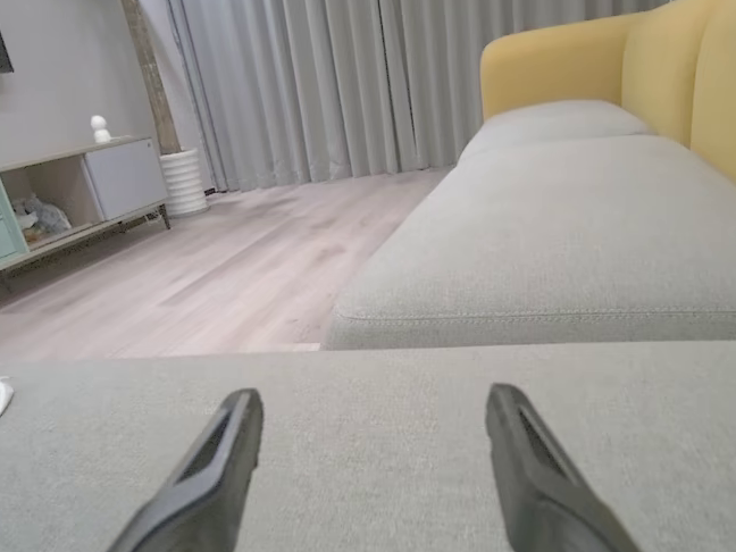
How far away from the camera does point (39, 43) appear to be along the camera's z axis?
296.3cm

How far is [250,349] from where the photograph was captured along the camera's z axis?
1.449 metres

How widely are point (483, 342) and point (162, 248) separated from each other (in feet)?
8.263

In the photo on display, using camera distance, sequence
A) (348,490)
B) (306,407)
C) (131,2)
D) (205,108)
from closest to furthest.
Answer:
1. (348,490)
2. (306,407)
3. (131,2)
4. (205,108)

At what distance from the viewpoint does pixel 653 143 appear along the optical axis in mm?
1275

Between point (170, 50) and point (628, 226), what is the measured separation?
13.262 ft

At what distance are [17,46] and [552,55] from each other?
2532mm

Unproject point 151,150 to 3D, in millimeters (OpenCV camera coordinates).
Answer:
(-1163, -665, 3119)

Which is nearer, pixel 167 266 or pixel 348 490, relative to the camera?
pixel 348 490

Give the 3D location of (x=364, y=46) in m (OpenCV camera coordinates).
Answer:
(-0.026, -1.434, 3.763)

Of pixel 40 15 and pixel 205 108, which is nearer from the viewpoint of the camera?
pixel 40 15

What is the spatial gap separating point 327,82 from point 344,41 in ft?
0.869

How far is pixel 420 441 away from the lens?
0.303 meters

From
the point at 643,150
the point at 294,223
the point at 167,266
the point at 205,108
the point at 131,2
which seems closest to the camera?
the point at 643,150

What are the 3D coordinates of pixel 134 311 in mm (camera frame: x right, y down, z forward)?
(-802, 124, 1918)

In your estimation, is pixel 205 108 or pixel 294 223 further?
pixel 205 108

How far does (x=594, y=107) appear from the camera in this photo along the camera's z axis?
2237 mm

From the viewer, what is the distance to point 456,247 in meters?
0.730

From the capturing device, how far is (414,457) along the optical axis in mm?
291

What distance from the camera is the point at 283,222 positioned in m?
2.955

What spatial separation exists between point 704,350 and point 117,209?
113.93 inches

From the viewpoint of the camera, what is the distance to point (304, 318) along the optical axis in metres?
1.597

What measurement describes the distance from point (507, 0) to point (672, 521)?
3.722 m
